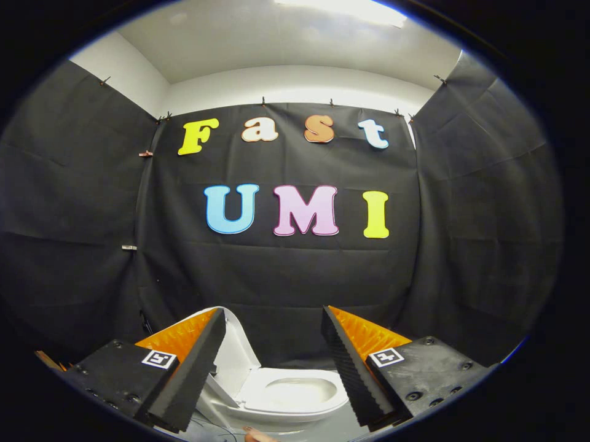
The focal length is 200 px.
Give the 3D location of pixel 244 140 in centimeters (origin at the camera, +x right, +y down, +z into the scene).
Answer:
(-33.1, -64.4, 125.7)

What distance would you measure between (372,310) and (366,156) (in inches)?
43.87

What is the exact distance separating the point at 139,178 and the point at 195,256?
81.0 centimetres

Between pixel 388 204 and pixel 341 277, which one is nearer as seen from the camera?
pixel 341 277

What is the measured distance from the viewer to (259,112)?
4.514 ft

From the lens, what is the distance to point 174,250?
3.199ft

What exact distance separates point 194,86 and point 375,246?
247.9 cm

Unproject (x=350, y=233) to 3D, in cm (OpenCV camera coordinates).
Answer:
(30.5, 7.6, 107.0)

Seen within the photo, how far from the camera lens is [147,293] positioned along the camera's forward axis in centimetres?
88.4

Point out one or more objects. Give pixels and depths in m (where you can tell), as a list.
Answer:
- white ceiling (259, 36)
- white wall (300, 83): 1.558 m
- bright ceiling light (350, 9)

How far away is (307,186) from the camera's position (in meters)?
1.150

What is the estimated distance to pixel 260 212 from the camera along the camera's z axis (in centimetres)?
107.5

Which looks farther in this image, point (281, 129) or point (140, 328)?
point (281, 129)

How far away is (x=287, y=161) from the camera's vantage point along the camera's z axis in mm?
1207

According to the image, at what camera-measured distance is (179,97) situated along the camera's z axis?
1476mm

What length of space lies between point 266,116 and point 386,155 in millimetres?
945

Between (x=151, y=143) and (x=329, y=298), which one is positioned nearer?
(x=329, y=298)

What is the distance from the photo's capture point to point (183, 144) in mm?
1238
